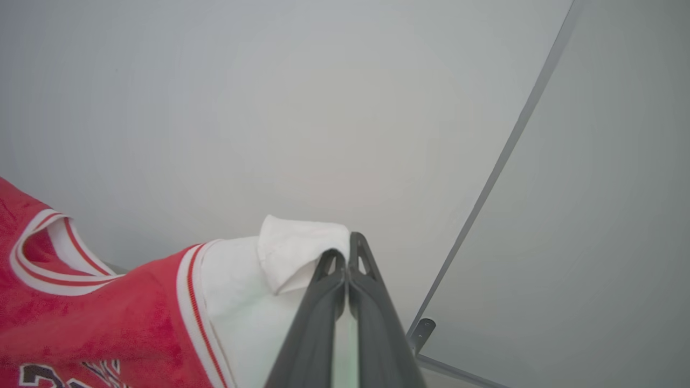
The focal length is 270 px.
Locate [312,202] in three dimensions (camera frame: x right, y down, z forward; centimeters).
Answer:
(-6.2, 1.9, 53.7)

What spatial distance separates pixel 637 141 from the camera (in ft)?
1.293

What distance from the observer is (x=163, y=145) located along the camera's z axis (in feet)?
1.731

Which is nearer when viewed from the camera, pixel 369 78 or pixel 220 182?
pixel 369 78

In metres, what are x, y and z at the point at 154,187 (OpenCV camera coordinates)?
(-0.410, -0.013, 0.569)

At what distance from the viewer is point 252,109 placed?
1.564ft

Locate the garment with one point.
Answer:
[108, 318]

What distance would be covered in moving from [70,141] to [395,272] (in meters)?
0.753

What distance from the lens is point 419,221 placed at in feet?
1.721

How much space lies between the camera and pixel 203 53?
0.448 metres

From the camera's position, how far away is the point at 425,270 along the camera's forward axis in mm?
544

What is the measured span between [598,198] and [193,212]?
79.9cm

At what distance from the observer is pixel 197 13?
0.425 m

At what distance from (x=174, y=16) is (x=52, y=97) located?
34.6cm

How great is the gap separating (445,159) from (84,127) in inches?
28.88

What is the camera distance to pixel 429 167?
48.2 centimetres

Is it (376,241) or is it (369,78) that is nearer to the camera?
(369,78)
